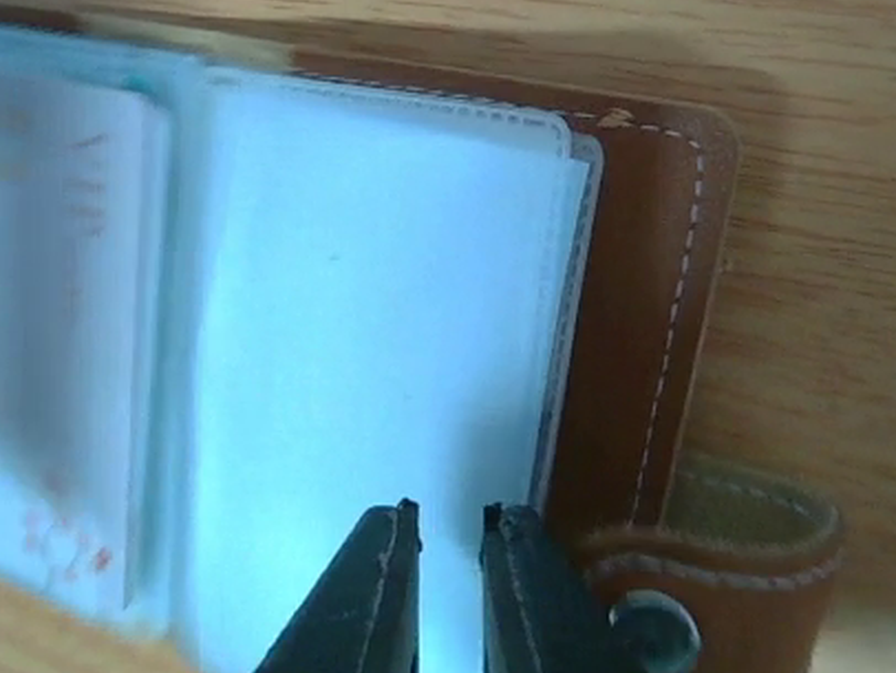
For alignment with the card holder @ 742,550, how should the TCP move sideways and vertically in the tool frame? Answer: 3.0 centimeters right, 0.5 centimeters up.
